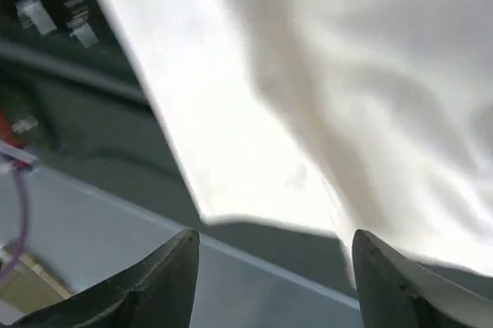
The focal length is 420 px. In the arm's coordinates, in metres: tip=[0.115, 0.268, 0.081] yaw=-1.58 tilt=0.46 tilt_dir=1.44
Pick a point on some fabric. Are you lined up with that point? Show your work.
Fabric: pixel (341, 76)
Going straight down, the gripper lands at: (349, 117)
Offset right in the picture ≈ -0.005 m
Offset up in the picture ≈ 0.021 m
Picture right, in the arm's axes = (cos(yaw), sin(yaw)) = (cos(-1.58), sin(-1.58)) = (-0.009, -1.000)
Picture up, in the arm's axes = (-sin(yaw), cos(yaw)) = (1.000, -0.009)
Move = offset right * picture right + offset up * picture up = -0.005 * (-0.009, -1.000) + 0.021 * (1.000, -0.009) = (0.021, 0.005) m
Goal = tip + move = (0.115, 0.268) + (0.021, 0.005) = (0.136, 0.273) m
Length of the move = sqrt(0.021^2 + 0.005^2) = 0.022 m
Lined up (within 0.02 m)? 0.022 >= 0.02, so no
